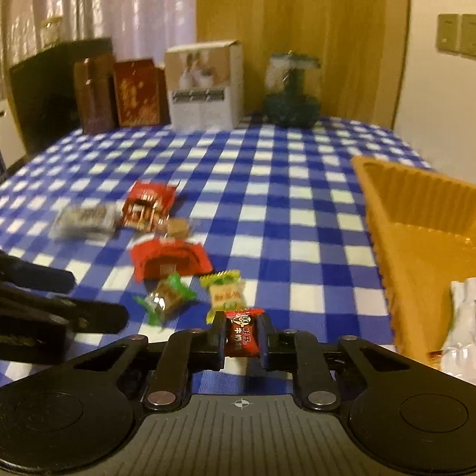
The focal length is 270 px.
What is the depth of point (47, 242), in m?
0.268
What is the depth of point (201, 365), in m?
0.086
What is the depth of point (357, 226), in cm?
28.5
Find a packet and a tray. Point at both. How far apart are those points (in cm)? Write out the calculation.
Packet: pixel (171, 294), depth ~ 20.1 cm
Tray: pixel (436, 229), depth ~ 27.8 cm
Gap across the image ~ 30.2 cm
Depth gap = 27.8 - 20.1 = 7.7 cm
Total distance = sqrt(gap across the image**2 + depth gap**2) = sqrt(30.2**2 + 7.7**2) = 31.2 cm
